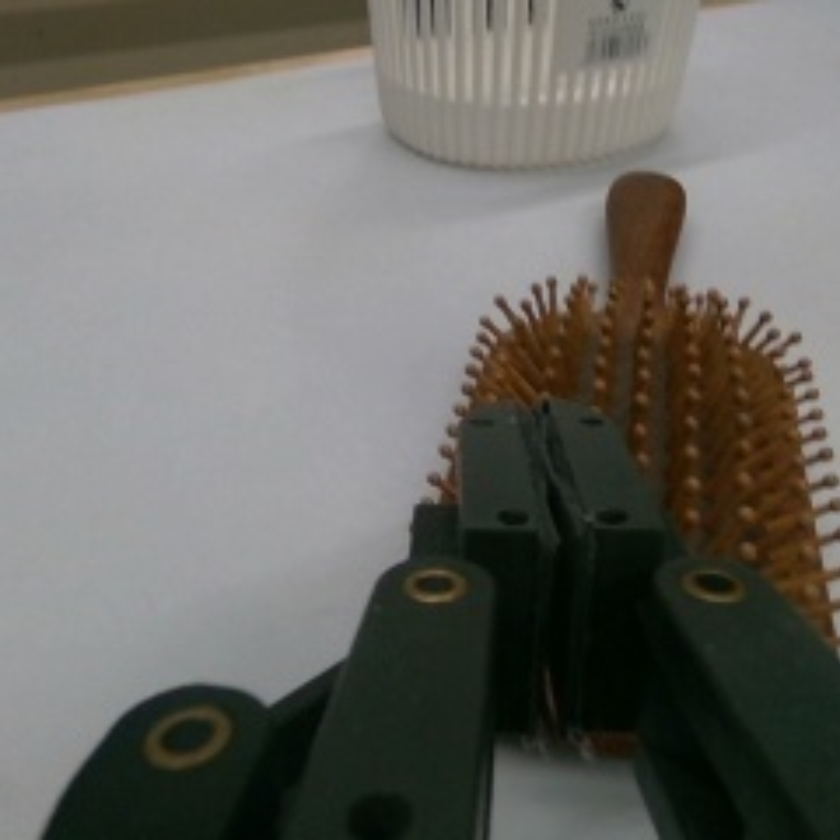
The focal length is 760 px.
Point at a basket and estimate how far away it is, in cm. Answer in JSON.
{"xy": [533, 89], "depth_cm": 31.6}
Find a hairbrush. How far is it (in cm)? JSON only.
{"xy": [708, 404], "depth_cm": 14.2}
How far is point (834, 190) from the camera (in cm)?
33.1
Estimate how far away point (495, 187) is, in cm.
33.4
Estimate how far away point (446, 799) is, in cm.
4.8
